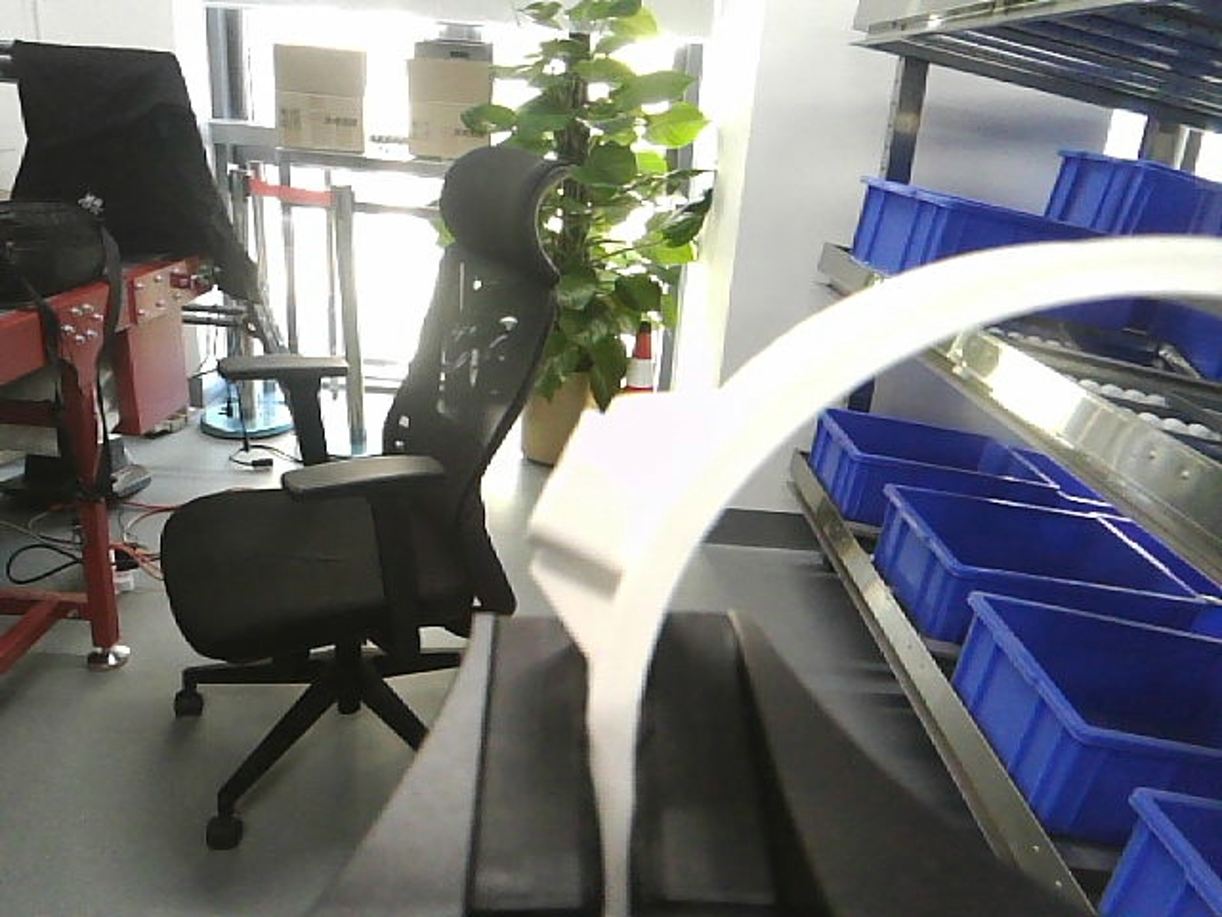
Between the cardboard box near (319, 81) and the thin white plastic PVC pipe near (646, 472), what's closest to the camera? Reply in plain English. Looks like the thin white plastic PVC pipe.
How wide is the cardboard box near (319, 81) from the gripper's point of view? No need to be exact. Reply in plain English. About 0.2 meters.
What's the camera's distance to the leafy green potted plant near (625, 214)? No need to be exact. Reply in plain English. The depth is 2.8 meters.
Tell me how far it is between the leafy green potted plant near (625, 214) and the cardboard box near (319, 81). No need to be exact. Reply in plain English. approx 0.9 meters
